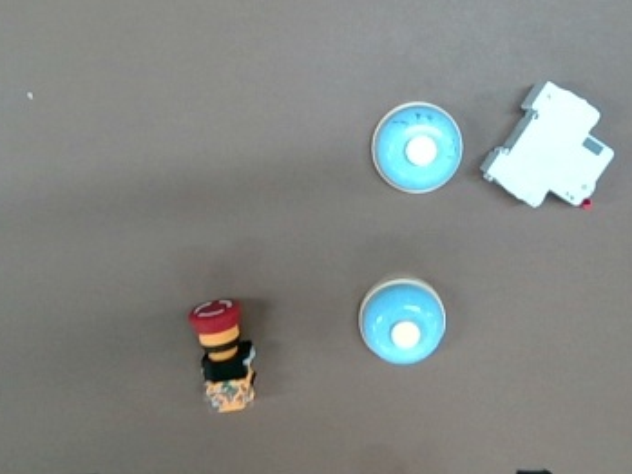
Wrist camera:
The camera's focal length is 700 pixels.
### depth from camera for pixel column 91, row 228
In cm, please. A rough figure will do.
Its depth is about 53 cm.

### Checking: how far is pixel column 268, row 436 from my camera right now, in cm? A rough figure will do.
It's about 55 cm away.

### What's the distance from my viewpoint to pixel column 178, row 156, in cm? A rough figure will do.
It's roughly 51 cm from the lens.

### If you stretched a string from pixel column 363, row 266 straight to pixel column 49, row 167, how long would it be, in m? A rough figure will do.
Estimated: 0.24 m.

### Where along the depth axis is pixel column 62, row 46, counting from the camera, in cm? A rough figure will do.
Somewhere near 50 cm.

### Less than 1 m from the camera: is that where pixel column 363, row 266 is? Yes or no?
yes

